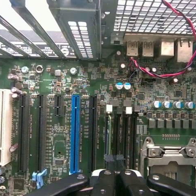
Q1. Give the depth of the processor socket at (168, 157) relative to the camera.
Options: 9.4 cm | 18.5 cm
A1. 18.5 cm

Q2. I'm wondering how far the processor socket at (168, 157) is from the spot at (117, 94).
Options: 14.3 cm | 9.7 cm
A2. 9.7 cm

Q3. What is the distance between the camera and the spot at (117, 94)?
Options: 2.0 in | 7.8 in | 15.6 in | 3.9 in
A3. 7.8 in

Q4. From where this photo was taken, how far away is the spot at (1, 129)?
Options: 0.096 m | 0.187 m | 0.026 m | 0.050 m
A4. 0.187 m

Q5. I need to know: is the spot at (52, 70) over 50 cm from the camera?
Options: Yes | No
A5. No

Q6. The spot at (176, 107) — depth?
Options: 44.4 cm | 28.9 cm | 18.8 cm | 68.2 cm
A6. 18.8 cm

